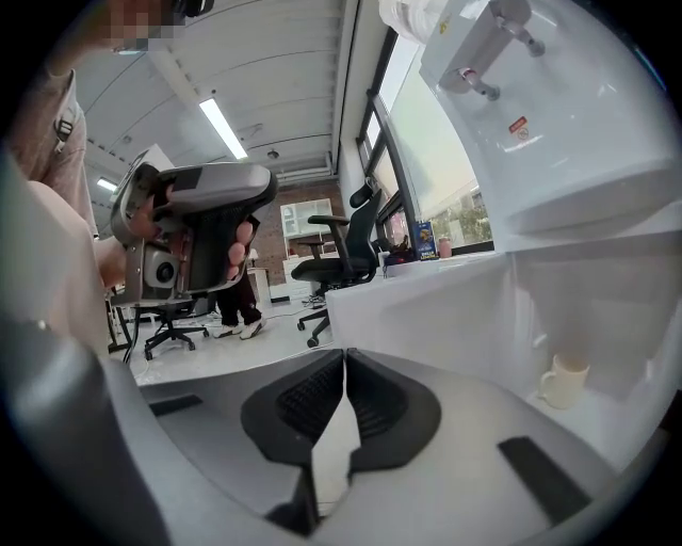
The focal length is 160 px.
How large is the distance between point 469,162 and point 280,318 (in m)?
2.164

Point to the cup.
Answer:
(562, 381)

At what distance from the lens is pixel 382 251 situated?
1.810 m

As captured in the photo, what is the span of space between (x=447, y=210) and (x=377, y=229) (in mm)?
1387

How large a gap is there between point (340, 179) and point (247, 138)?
1.891 m

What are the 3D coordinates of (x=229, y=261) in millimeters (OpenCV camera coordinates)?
(-100, -9, 122)

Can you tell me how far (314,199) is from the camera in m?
3.262

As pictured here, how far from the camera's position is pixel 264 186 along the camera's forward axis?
99 millimetres

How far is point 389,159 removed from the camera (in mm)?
1676

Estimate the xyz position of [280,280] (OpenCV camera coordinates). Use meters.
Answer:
(-1.313, 0.178, 3.154)

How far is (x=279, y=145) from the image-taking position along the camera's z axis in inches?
94.68

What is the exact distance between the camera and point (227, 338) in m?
1.194

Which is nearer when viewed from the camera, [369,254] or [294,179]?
[369,254]

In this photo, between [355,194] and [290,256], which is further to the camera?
[290,256]

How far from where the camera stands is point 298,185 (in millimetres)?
3246

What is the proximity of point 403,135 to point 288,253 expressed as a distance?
2.697 m

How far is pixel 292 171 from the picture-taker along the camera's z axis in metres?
3.094

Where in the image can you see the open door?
[426,310]

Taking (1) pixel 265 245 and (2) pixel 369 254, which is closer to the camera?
(2) pixel 369 254
